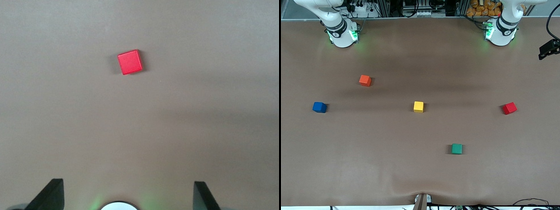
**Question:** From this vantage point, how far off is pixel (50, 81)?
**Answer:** From the viewpoint of this photo, pixel (50, 81) is 60.2 centimeters away.

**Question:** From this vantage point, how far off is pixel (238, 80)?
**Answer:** From the viewpoint of this photo, pixel (238, 80) is 58.7 centimeters away.

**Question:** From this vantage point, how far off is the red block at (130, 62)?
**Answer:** From the viewpoint of this photo, the red block at (130, 62) is 53.2 centimeters away.

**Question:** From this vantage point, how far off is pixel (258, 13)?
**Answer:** From the viewpoint of this photo, pixel (258, 13) is 53.9 centimeters away.

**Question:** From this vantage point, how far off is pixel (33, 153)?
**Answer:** From the viewpoint of this photo, pixel (33, 153) is 66.5 centimeters away.

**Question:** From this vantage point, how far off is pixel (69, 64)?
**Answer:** From the viewpoint of this photo, pixel (69, 64) is 58.7 centimeters away.

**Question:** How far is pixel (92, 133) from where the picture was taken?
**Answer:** The picture puts pixel (92, 133) at a depth of 64.0 centimeters.

